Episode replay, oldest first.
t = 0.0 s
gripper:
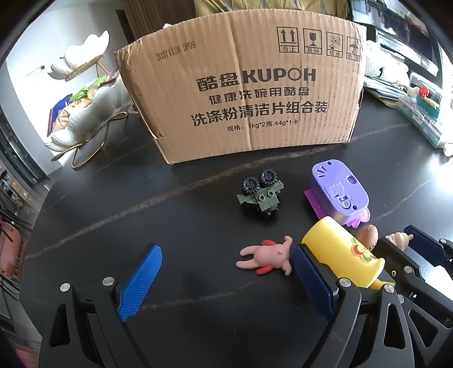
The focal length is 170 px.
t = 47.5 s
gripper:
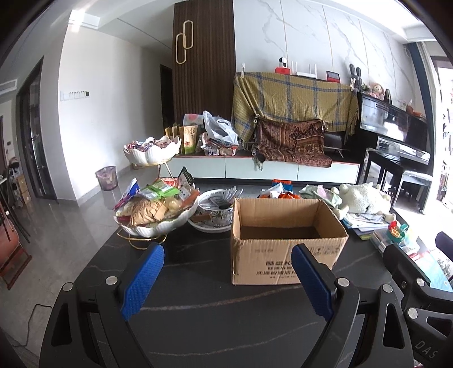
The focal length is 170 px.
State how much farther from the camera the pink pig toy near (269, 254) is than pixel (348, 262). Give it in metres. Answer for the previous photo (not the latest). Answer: Depth difference is 0.034 meters.
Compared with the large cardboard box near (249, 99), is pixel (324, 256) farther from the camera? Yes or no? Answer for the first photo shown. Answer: no
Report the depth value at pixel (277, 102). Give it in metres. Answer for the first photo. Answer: Looks like 0.139 meters.
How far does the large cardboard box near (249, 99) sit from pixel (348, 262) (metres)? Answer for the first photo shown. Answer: approx 0.149 meters
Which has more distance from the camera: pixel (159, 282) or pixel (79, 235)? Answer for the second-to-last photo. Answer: The farther one is pixel (79, 235).
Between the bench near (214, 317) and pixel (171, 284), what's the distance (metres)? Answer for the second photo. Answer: The distance is about 0.137 meters.
